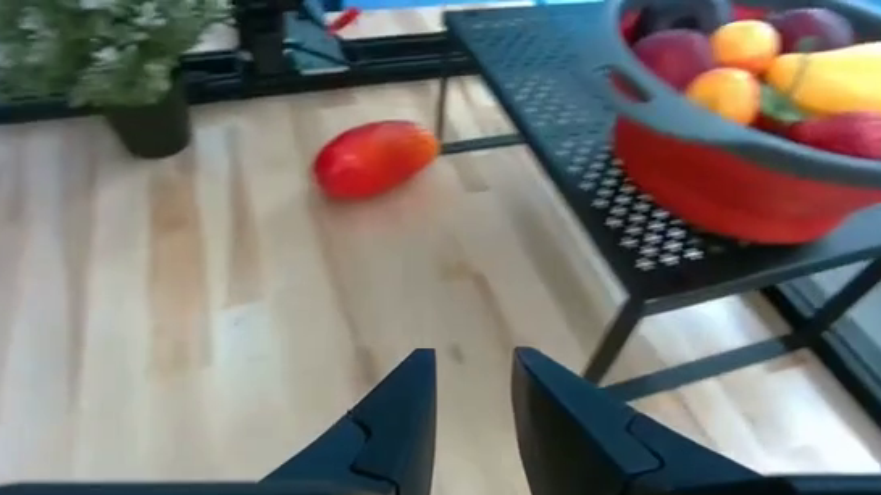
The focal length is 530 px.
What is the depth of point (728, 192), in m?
0.252
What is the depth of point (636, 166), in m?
0.291
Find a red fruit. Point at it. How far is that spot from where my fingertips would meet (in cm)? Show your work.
Where the fingertips would meet: pixel (484, 375), depth ≈ 10.9 cm
Red fruit: pixel (381, 152), depth ≈ 46.1 cm
Ahead = object depth - fingertip depth = 46.1 - 10.9 = 35.2 cm
Right of the fingertips ≈ -5.6 cm
Down from the fingertips ≈ -13.6 cm
Straight-line distance = √(ahead² + right² + down²) = √(35.2² + (-5.6)² + (-13.6)²) = 38.1 cm
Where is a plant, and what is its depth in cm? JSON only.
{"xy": [94, 50], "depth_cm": 36.9}
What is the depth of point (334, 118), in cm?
56.3
